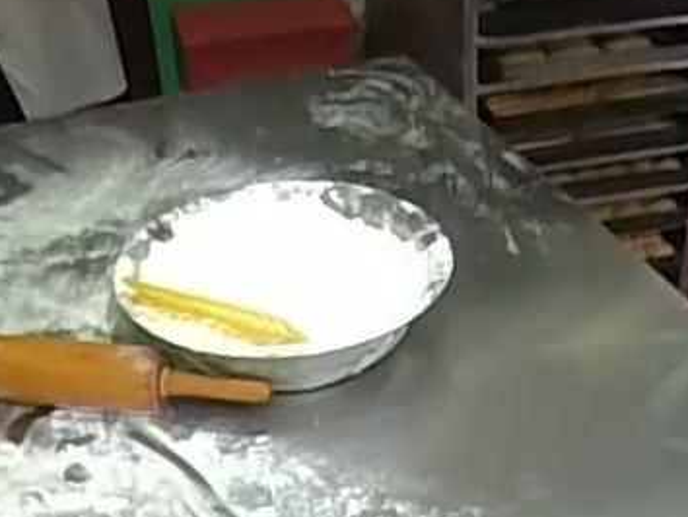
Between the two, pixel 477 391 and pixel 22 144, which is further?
pixel 22 144

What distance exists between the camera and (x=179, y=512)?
0.87m

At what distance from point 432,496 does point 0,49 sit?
1.72 metres

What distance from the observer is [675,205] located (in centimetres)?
227.4

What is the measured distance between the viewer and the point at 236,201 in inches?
45.89

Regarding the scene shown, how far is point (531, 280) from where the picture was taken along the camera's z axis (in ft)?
4.07

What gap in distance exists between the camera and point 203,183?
1353 mm

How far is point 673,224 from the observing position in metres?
2.30

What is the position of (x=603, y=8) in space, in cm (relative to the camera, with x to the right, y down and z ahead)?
(45.2, -43.4, 205.2)

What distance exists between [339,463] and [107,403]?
0.21 m

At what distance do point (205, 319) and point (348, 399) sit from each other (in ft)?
0.47

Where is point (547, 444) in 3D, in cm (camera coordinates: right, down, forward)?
(18.4, 16.8, 104.8)

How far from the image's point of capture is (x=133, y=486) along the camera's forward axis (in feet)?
2.95

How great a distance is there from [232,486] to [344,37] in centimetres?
162.7

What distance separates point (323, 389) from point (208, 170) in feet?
1.47

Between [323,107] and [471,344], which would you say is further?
[323,107]

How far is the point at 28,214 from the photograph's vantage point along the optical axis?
1.32 metres

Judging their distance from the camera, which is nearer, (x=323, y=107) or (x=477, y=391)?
(x=477, y=391)

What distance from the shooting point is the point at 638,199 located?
225.8 centimetres

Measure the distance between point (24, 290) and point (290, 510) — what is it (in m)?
0.43

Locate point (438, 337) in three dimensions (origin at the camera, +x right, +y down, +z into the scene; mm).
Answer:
(95, 79, 1176)

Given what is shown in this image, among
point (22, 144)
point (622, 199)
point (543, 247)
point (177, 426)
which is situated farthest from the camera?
point (622, 199)

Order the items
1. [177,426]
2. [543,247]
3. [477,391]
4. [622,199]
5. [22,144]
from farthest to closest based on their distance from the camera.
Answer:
[622,199], [22,144], [543,247], [477,391], [177,426]
